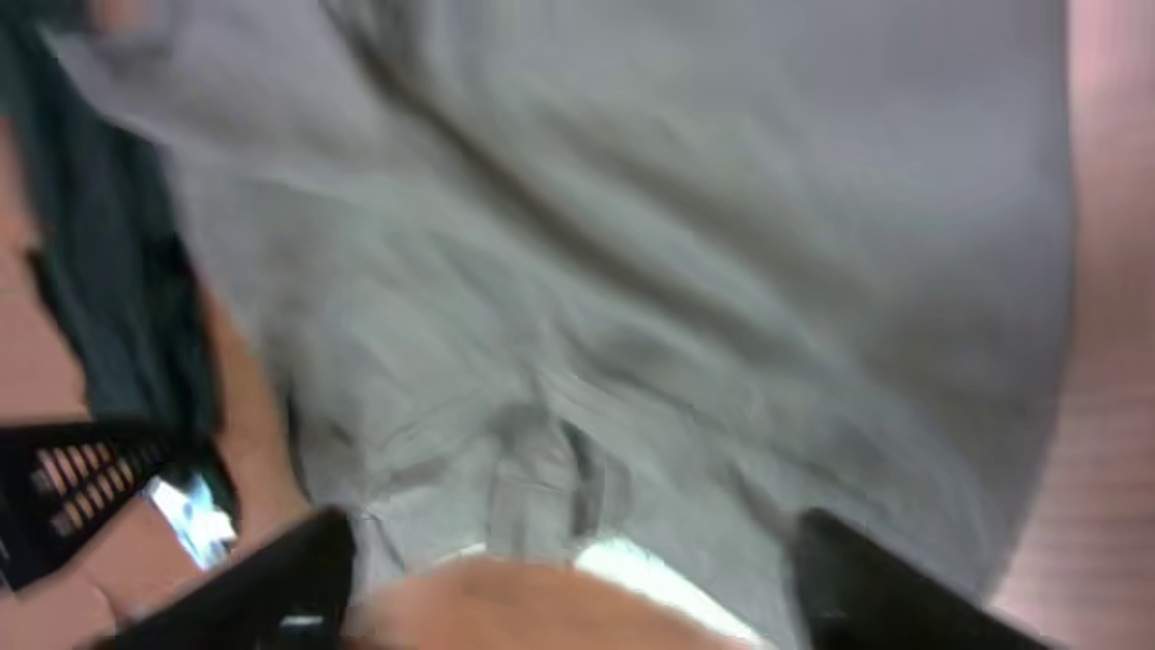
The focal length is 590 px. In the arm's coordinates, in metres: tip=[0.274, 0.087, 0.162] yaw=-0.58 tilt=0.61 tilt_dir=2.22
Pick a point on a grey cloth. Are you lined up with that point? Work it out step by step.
Grey cloth: pixel (636, 255)
Where the gripper would land if it went straight down: (806, 330)
Gap right in the picture: about -0.077 m
Gap up in the picture: about 0.024 m
Picture right, in the arm's axes = (cos(yaw), sin(yaw)) = (cos(-0.58), sin(-0.58)) = (0.836, -0.548)
Picture up, in the arm's axes = (-sin(yaw), cos(yaw)) = (0.548, 0.836)
Move = gap right * picture right + gap up * picture up = -0.077 * (0.836, -0.548) + 0.024 * (0.548, 0.836) = (-0.051, 0.062) m
New position = tip + move = (0.274, 0.087) + (-0.051, 0.062) = (0.223, 0.149) m
Distance to move = sqrt((-0.051)^2 + 0.062^2) = 0.080 m
Lined up (within 0.02 m)? 0.080 >= 0.02, so no
